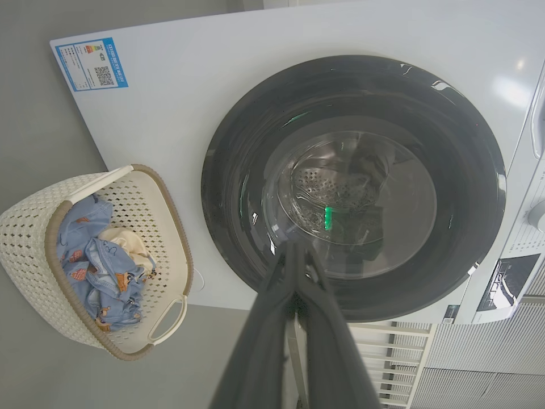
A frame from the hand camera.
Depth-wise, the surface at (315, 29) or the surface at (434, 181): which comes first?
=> surface at (315, 29)
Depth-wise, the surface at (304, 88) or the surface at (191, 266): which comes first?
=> surface at (304, 88)
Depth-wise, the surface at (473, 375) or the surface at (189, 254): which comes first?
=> surface at (189, 254)
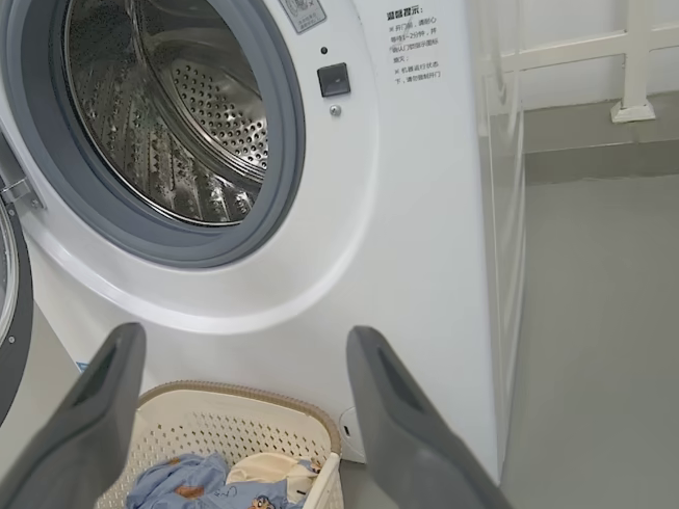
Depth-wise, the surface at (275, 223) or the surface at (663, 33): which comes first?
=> surface at (275, 223)
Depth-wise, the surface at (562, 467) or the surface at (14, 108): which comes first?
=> surface at (14, 108)
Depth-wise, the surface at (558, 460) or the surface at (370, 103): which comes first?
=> surface at (370, 103)
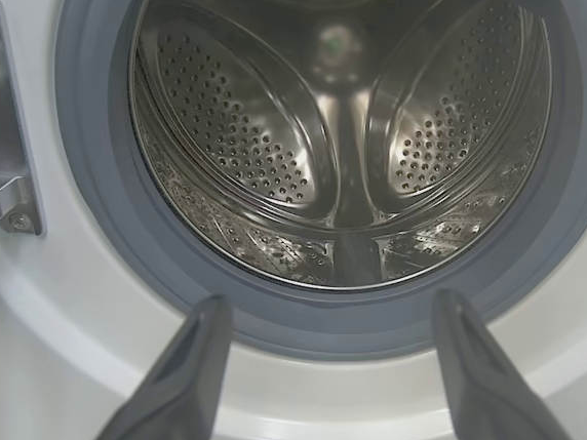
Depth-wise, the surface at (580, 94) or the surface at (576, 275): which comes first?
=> surface at (580, 94)
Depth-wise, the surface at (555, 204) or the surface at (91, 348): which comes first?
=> surface at (555, 204)
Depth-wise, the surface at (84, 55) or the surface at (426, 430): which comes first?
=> surface at (84, 55)
